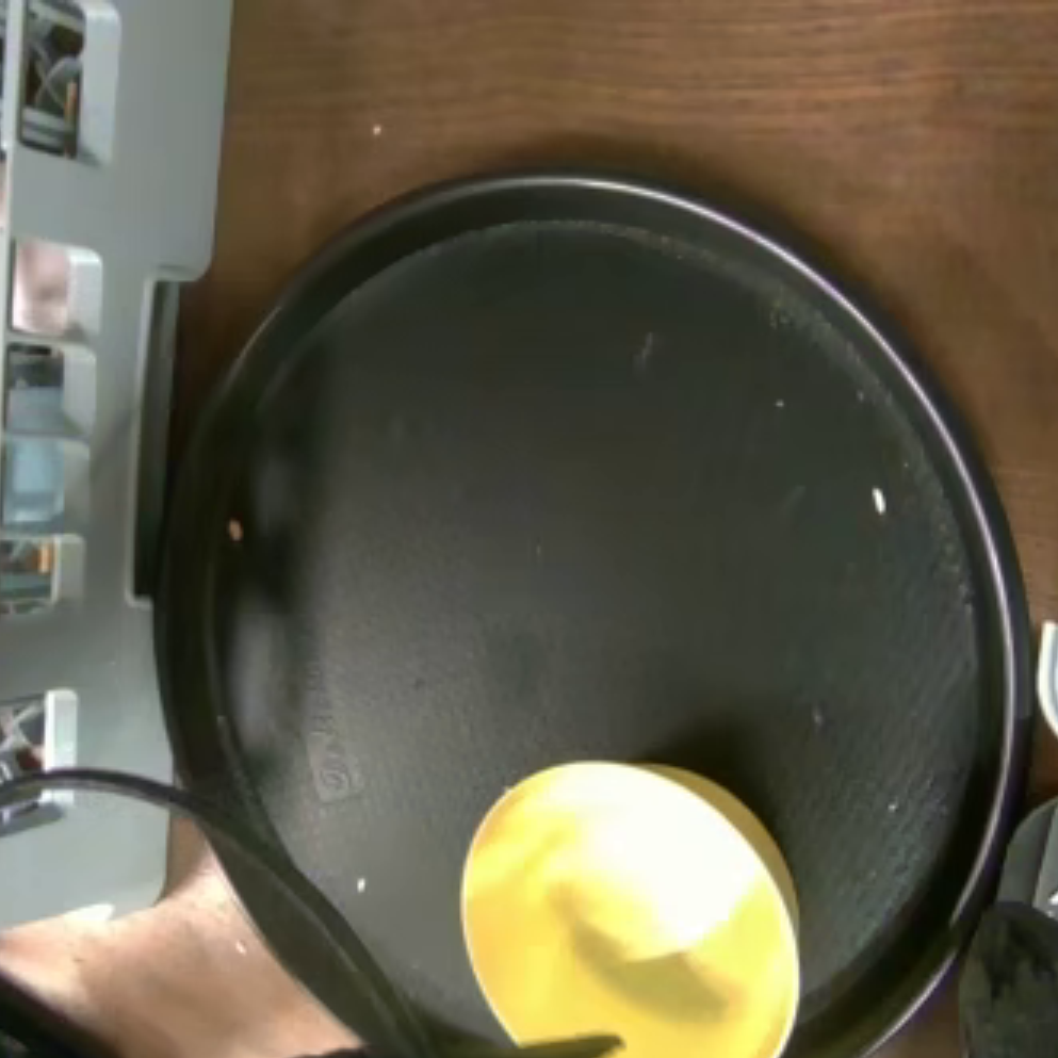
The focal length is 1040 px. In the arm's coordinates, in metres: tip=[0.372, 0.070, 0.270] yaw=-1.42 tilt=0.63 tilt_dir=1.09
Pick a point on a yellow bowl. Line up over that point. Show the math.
Yellow bowl: at (624, 893)
Going straight down, the gripper lands at: (908, 628)
Gap right in the image ~ -0.094 m
Gap up in the image ~ -0.105 m
Image right, in the arm's axes = (cos(yaw), sin(yaw)) = (cos(-1.42), sin(-1.42)) = (0.150, -0.989)
Image up, in the arm's axes = (-sin(yaw), cos(yaw)) = (0.989, 0.150)
Move = gap right * image right + gap up * image up = -0.094 * (0.150, -0.989) + (-0.105) * (0.989, 0.150) = (-0.118, 0.077) m
Target = tip + move = (0.372, 0.070) + (-0.118, 0.077) = (0.254, 0.147) m
Distance to move = sqrt((-0.118)**2 + 0.077**2) = 0.141 m
Lined up to begin with (within 0.02 m)? 0.141 >= 0.02, so no
